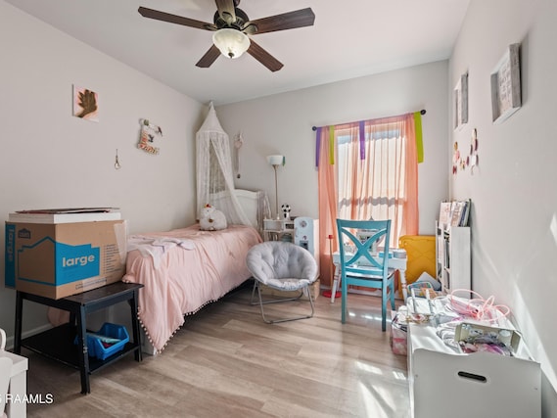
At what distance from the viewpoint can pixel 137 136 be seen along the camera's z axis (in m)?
3.07

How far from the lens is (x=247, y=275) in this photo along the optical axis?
9.96ft

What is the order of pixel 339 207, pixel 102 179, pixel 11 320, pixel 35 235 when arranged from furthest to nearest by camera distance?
1. pixel 339 207
2. pixel 102 179
3. pixel 11 320
4. pixel 35 235

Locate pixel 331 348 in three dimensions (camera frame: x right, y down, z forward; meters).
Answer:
(0.41, 1.07, 1.98)

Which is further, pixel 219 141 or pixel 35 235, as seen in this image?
pixel 219 141

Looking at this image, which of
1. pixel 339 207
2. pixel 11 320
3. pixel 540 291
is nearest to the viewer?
pixel 540 291

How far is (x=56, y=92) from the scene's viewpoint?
2298mm

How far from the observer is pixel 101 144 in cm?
267

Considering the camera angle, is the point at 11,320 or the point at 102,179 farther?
the point at 102,179

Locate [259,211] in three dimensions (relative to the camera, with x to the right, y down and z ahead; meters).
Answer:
(-0.27, 0.04, 3.67)

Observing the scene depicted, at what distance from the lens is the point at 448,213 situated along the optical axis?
240cm

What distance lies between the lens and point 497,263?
4.87 ft

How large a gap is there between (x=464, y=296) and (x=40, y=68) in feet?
13.0

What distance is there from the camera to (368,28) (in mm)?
2357

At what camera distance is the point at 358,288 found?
10.6ft

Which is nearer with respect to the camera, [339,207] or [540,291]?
[540,291]

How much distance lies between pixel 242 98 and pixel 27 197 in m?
2.79

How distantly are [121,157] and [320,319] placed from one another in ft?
9.01

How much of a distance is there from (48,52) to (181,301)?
2.45 m

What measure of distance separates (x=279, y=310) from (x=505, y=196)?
2.12 meters

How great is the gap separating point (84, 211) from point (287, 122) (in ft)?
8.71

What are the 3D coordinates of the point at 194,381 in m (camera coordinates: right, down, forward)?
(-0.53, 1.09, 1.62)

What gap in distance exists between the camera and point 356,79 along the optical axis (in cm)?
321
